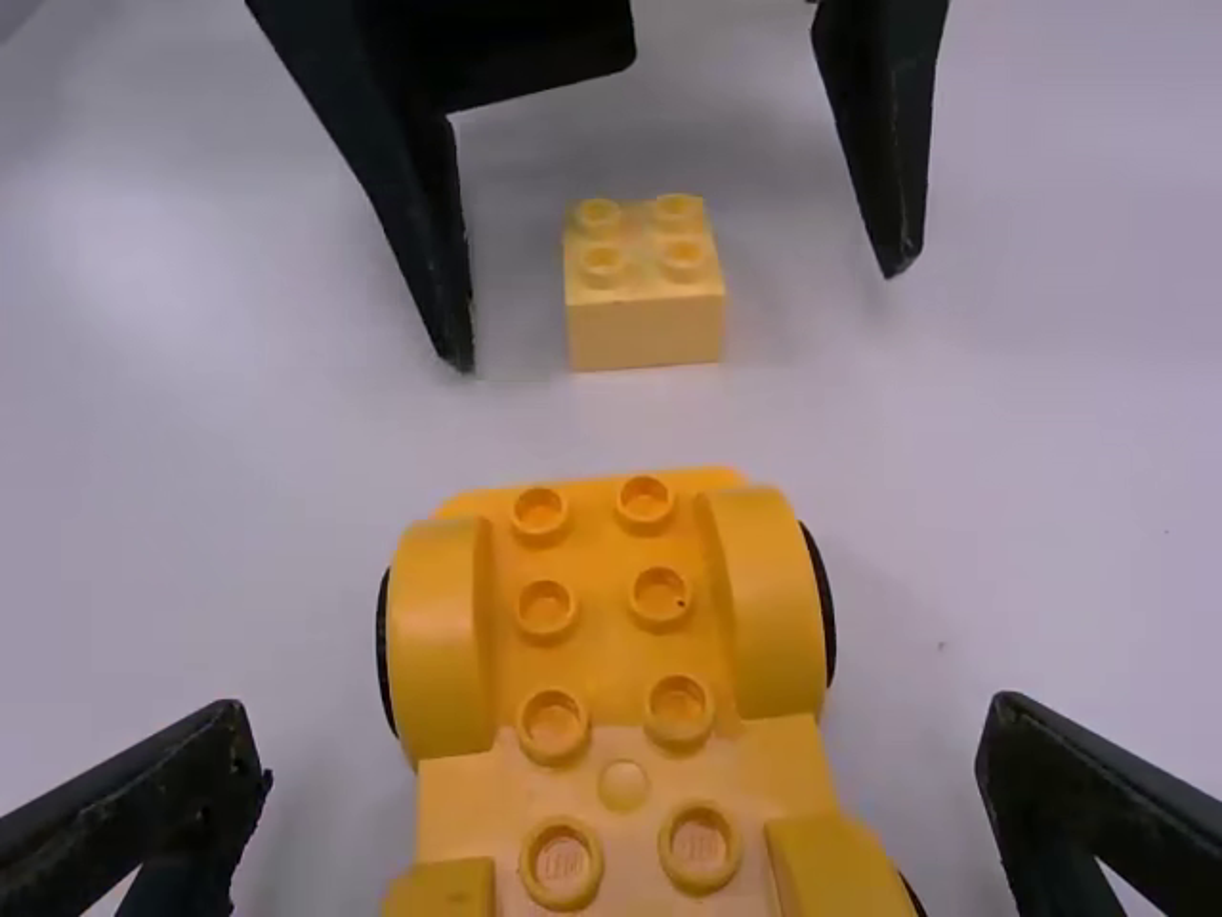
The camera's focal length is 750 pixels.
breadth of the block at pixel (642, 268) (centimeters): 3.1
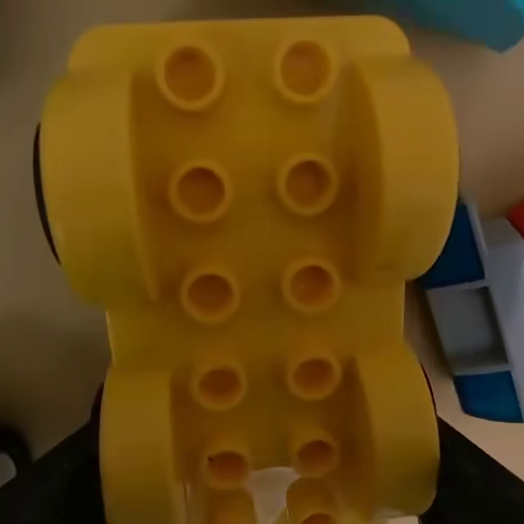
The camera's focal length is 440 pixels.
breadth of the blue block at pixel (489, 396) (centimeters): 1.2
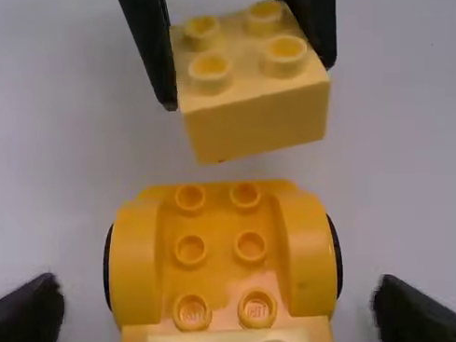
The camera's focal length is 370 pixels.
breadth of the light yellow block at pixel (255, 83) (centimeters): 3.2
